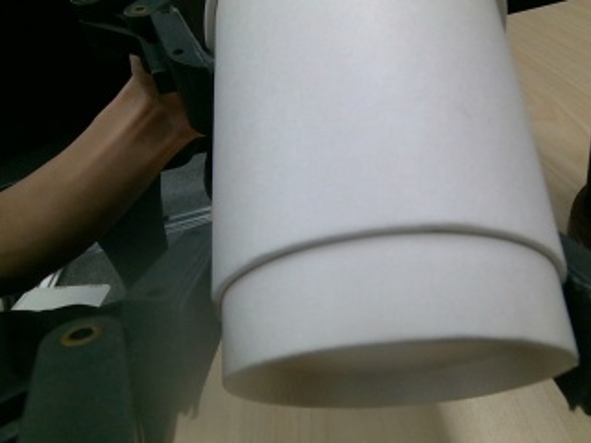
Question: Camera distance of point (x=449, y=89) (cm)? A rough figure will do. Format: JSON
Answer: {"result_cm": 6}

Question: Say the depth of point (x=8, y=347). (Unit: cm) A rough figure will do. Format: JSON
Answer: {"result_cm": 26}

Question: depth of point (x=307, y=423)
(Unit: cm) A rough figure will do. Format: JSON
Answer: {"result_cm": 16}

